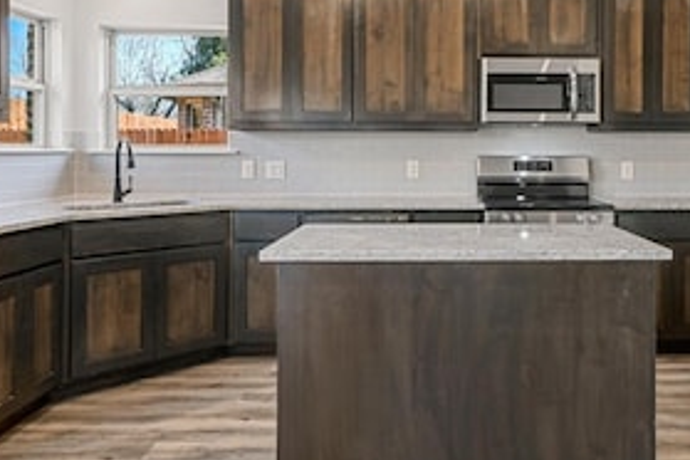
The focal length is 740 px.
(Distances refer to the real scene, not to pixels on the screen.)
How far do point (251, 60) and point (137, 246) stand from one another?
1.34 meters

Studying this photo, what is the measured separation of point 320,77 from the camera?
464 centimetres

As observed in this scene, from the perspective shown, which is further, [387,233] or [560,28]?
[560,28]

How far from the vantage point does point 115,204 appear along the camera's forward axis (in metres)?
4.44

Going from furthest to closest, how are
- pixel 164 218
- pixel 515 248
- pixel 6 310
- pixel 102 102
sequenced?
1. pixel 102 102
2. pixel 164 218
3. pixel 6 310
4. pixel 515 248

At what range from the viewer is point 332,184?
5046 millimetres

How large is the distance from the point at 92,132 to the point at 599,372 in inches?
153

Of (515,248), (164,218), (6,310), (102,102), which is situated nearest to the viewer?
(515,248)

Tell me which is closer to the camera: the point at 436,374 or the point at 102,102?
the point at 436,374

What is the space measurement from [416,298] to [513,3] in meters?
2.76

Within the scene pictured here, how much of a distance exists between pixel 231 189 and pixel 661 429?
10.0 feet

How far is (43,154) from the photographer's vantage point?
15.7ft

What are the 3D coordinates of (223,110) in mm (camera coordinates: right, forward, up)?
(-807, 5161, 837)

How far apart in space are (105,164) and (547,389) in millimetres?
3673

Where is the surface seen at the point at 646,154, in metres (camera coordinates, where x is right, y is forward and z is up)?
(2.05, 4.80, 0.51)

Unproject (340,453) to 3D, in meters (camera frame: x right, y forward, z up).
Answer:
(0.00, 2.47, -0.70)

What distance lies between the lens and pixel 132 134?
5.13 metres

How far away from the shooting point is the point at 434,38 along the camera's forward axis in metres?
4.53

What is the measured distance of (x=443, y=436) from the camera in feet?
7.96

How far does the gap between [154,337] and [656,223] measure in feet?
9.63

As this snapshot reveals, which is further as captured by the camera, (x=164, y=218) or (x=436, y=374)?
(x=164, y=218)

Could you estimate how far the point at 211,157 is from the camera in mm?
5092

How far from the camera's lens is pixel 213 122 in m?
5.18
